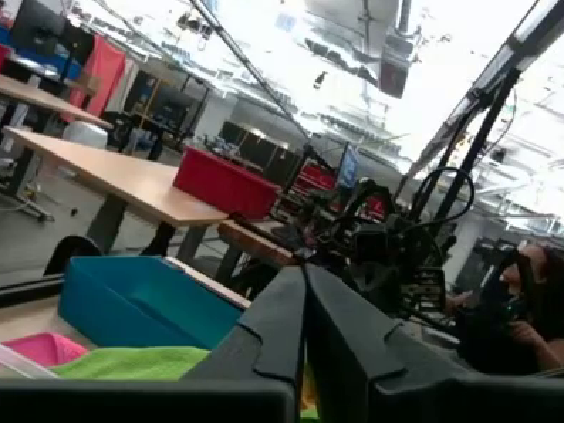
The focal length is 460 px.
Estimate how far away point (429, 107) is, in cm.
517.7
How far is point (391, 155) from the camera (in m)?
5.284
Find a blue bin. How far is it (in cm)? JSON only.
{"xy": [169, 304], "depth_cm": 69.7}
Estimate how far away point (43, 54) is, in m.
4.089
